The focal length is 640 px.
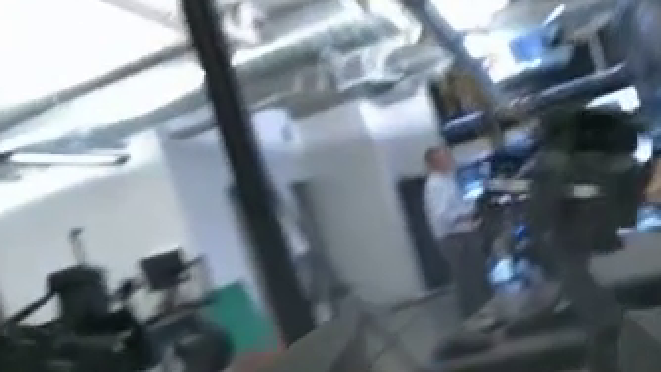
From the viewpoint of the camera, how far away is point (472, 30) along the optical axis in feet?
16.829

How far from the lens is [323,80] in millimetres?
5358

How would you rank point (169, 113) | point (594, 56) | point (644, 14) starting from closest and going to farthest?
1. point (644, 14)
2. point (594, 56)
3. point (169, 113)

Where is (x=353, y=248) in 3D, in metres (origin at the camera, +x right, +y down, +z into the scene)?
(0.201, 0.503, 5.221)

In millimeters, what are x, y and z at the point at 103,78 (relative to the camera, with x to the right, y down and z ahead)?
(-1653, -798, 5213)

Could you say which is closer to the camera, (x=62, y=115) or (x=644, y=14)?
(x=644, y=14)

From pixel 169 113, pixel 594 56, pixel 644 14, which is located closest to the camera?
pixel 644 14

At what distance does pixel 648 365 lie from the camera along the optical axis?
8.7 centimetres

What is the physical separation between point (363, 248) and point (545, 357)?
4162 millimetres

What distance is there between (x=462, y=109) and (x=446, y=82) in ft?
0.870

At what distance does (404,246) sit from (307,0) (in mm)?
2006

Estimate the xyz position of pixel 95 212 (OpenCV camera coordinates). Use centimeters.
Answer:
(-176.7, 21.6, 532.5)

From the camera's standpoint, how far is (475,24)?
5.092 metres

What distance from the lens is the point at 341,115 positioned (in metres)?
5.322

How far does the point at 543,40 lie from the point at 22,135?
160.70 inches

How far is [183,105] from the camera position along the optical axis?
5403 mm

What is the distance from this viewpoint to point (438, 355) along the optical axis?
122.4 cm

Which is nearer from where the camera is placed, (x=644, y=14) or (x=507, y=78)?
(x=644, y=14)

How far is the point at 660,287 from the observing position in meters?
0.933

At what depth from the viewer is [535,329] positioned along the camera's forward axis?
3.805 ft

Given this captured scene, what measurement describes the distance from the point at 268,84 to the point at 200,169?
0.865 m

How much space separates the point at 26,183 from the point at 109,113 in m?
0.830

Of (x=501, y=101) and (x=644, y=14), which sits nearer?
(x=644, y=14)
